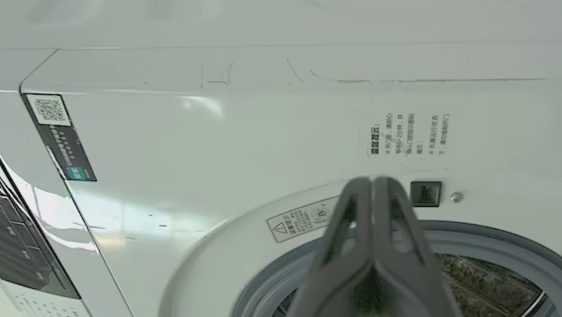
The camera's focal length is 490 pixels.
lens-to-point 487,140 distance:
283 mm
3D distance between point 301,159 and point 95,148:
130 mm
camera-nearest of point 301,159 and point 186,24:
Point 301,159
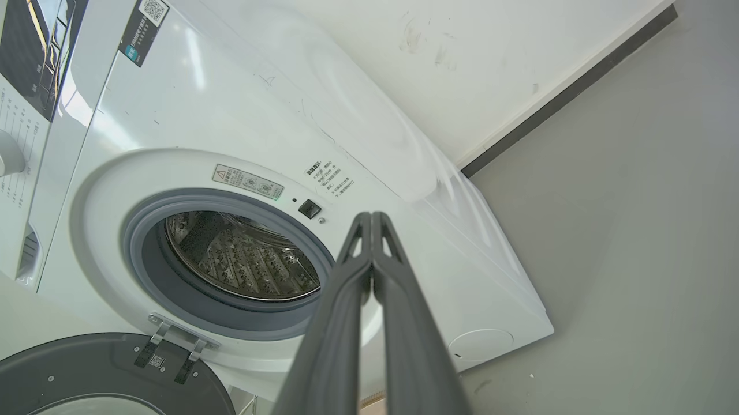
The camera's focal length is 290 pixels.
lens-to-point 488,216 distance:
736 mm
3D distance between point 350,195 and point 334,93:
172 mm
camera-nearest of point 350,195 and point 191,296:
Point 350,195
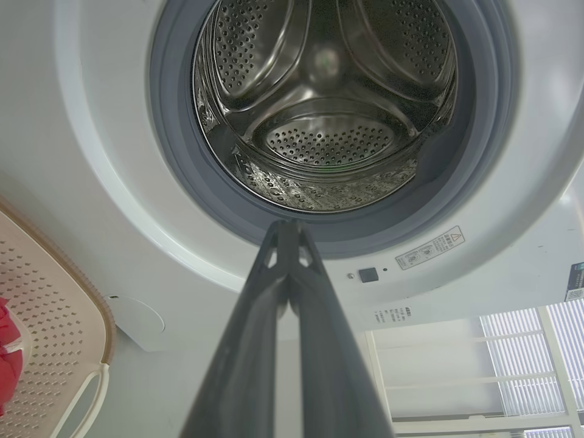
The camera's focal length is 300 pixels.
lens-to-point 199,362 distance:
737 mm
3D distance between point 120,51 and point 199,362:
689 mm
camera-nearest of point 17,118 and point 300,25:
Point 17,118
